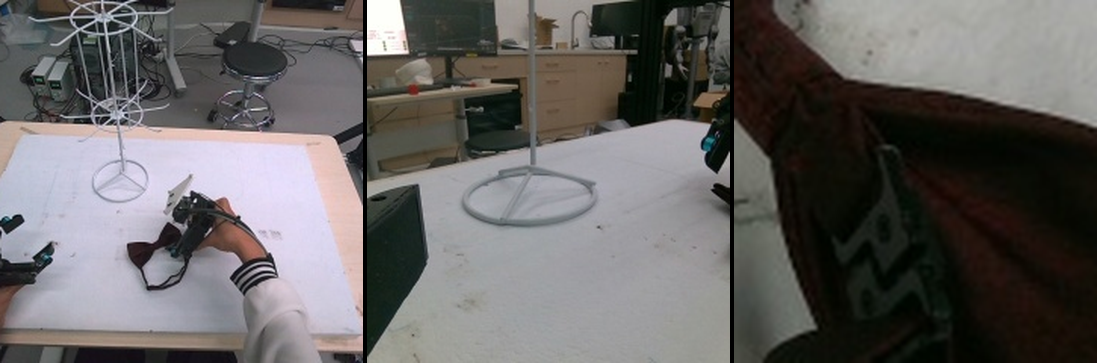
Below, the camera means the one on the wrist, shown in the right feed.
Q: Please estimate how far pixel x=739, y=107 lies from pixel x=1044, y=328. Use inches. Just the number.
A: 2.1
Q: Estimate depth: pixel x=961, y=273. Use inches. Just the number.
A: 4.3
Q: Say the depth of pixel x=844, y=354. Use inches. Just the number.
A: 3.6
